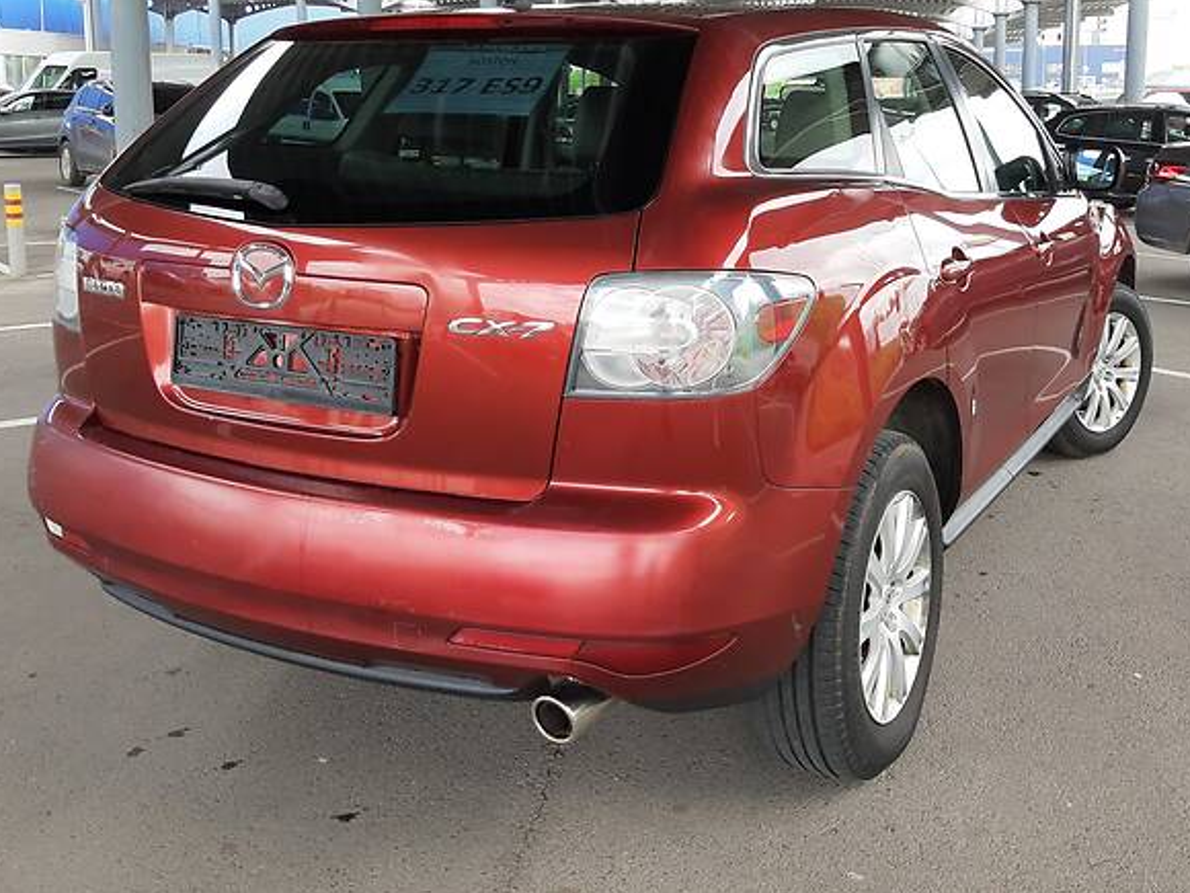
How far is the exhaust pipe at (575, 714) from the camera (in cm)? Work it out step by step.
Edge pixels: (587, 687), (538, 735)
Real size: about 11.9 cm
Apparent size = sqrt((587 - 538)^2 + (735 - 687)^2) = 69 px
Focal length: about 1230 px
Distance = focal length * real size / apparent size = 1230 * 11.9 / 69 = 212.1 cm
